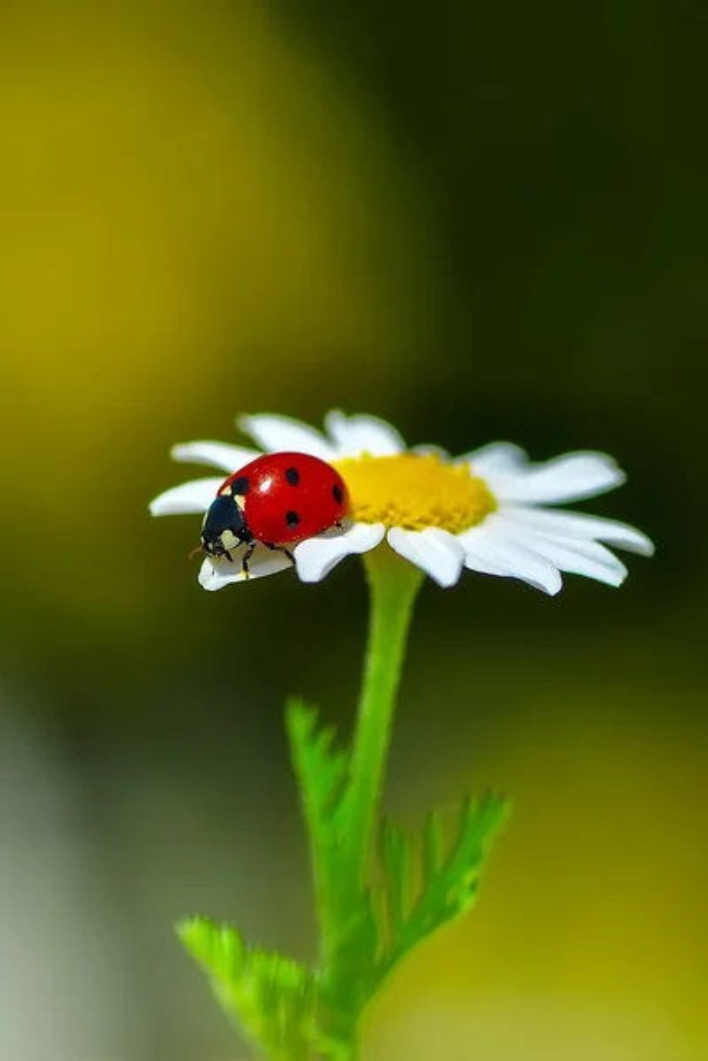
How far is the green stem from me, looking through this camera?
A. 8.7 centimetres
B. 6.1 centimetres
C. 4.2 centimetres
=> A
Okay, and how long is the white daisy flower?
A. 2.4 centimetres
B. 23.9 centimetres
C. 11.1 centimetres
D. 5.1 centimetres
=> A
